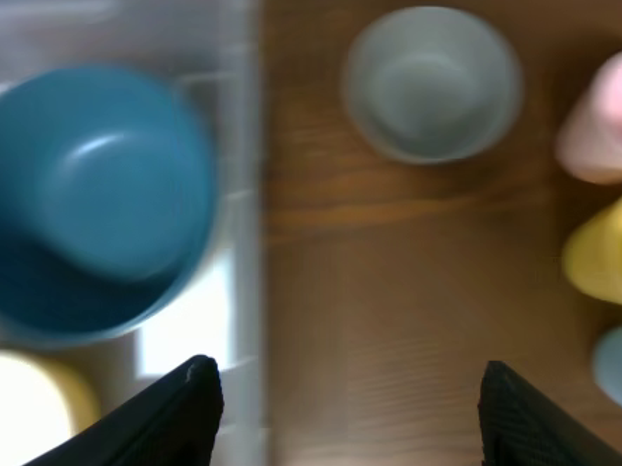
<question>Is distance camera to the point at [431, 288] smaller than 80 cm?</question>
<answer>Yep</answer>
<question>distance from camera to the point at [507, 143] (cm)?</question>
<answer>35.2 cm</answer>
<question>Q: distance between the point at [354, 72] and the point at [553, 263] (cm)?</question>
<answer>20.8 cm</answer>
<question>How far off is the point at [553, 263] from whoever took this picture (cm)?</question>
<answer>33.3 cm</answer>
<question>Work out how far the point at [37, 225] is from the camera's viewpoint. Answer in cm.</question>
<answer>33.2 cm</answer>
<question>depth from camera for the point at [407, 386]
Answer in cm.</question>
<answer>33.1 cm</answer>
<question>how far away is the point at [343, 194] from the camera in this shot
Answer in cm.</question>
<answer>36.0 cm</answer>
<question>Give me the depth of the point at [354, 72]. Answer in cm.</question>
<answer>33.5 cm</answer>
